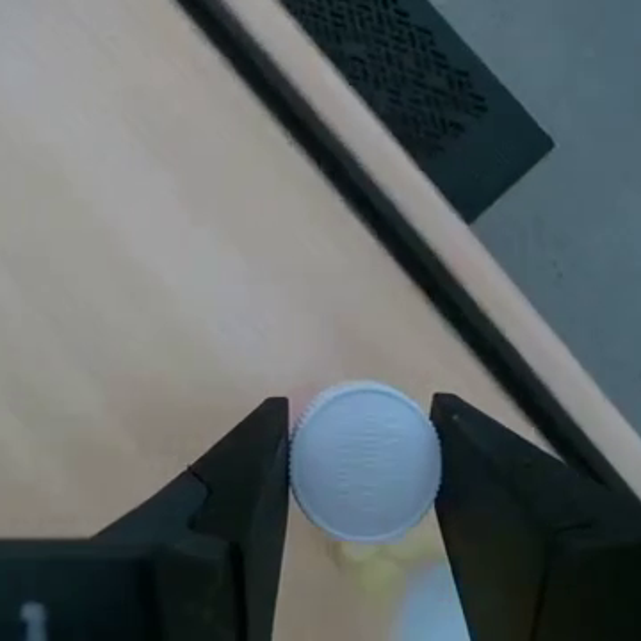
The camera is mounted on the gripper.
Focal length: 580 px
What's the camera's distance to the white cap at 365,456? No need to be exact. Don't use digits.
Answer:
Nine centimetres.
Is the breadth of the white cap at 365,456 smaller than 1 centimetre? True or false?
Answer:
False.
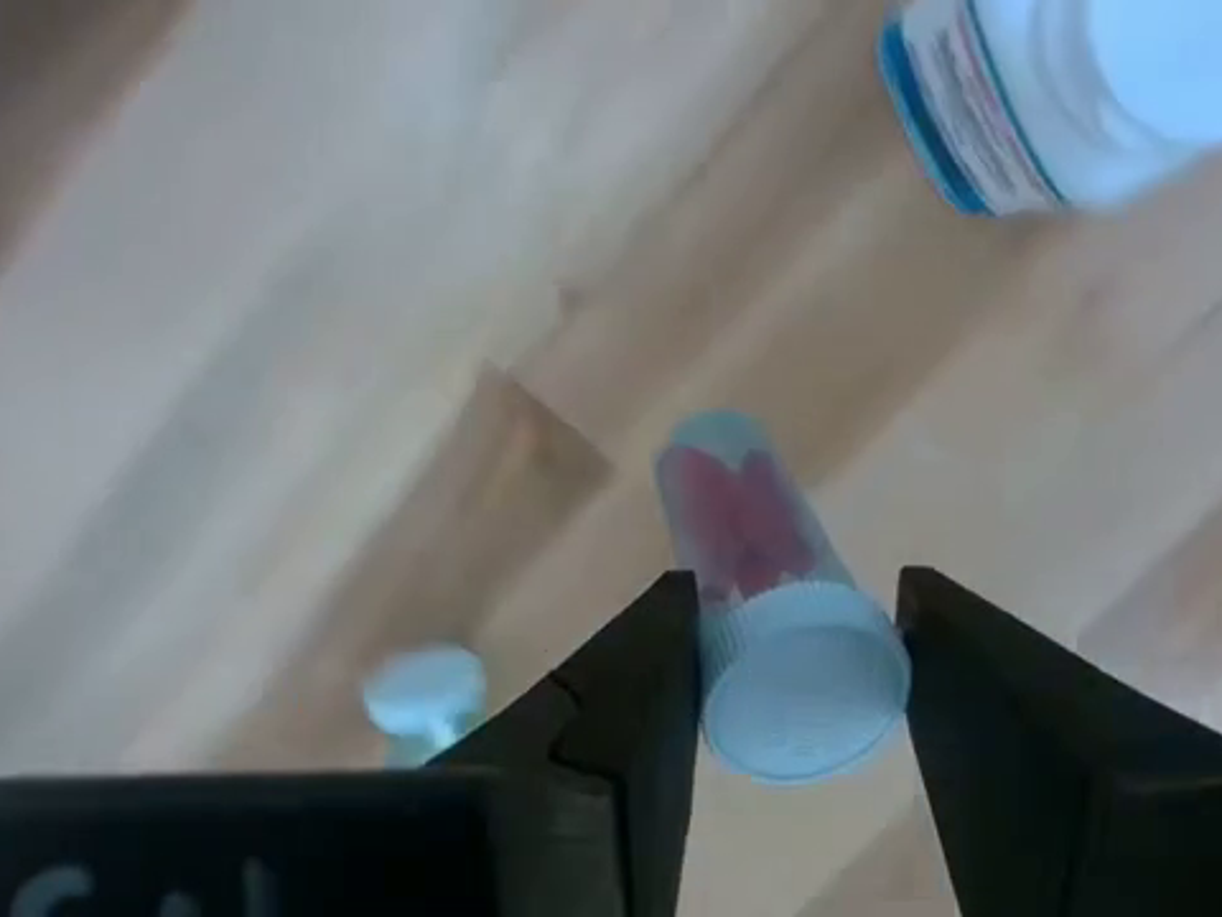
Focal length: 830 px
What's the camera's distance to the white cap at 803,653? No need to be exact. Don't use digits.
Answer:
Nine centimetres.
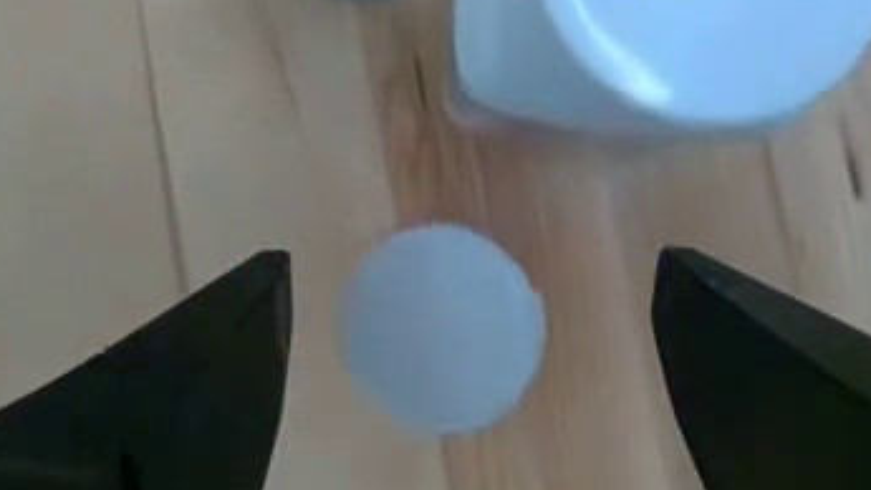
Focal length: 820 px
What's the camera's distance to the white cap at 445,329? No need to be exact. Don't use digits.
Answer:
Ten centimetres.
